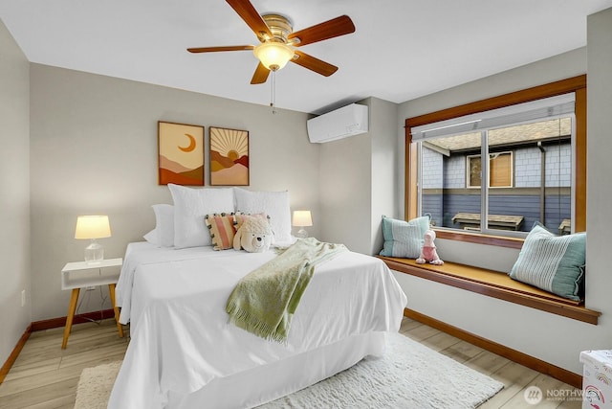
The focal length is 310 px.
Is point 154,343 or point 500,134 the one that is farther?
point 500,134

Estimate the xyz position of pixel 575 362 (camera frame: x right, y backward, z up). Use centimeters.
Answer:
(182, -206, -106)

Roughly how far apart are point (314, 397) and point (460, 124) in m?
2.96

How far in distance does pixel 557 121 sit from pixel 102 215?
421 centimetres

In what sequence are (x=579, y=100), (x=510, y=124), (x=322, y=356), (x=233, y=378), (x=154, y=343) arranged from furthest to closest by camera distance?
1. (x=510, y=124)
2. (x=579, y=100)
3. (x=322, y=356)
4. (x=233, y=378)
5. (x=154, y=343)

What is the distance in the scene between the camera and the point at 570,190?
2.60 metres

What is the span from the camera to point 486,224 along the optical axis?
126 inches

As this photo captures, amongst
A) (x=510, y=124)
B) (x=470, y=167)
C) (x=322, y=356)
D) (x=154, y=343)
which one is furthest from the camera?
(x=470, y=167)

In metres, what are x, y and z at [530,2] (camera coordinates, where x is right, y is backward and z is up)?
(1.38, -1.88, 1.24)

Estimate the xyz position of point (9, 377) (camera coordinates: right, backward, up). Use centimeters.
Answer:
(-202, -207, -118)

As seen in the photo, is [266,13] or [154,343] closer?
[154,343]

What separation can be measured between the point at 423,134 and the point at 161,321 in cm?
335

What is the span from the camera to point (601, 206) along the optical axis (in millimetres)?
1979

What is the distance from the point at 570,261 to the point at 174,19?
325 cm

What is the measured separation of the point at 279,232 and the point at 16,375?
7.21 ft

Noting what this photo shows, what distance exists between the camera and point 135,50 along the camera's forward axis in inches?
98.5

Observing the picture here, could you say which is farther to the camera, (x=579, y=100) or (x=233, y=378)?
(x=579, y=100)

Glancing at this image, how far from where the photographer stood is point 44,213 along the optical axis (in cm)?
280

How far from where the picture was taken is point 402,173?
3883mm

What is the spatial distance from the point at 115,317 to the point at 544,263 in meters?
3.79

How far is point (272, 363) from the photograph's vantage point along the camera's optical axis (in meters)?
1.85

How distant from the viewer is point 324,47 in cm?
245

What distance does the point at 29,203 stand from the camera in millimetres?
2723
